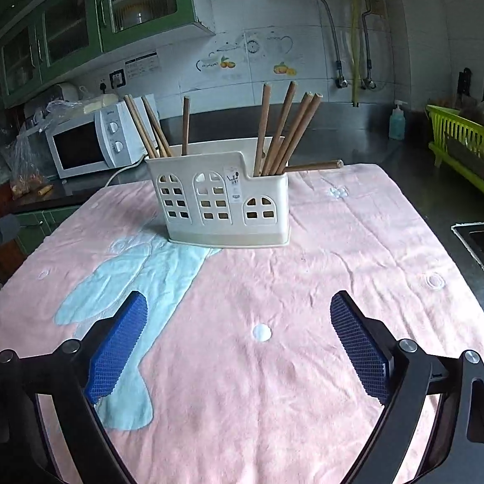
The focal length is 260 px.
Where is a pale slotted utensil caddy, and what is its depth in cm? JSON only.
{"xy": [213, 203], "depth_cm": 34.5}
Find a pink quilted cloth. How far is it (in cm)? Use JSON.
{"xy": [282, 409], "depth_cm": 17.5}
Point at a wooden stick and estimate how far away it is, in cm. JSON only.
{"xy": [273, 148], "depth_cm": 27.9}
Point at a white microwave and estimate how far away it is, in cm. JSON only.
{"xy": [96, 141], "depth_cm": 83.2}
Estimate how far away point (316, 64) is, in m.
0.903
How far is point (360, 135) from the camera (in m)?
0.899
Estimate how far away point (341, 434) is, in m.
0.143
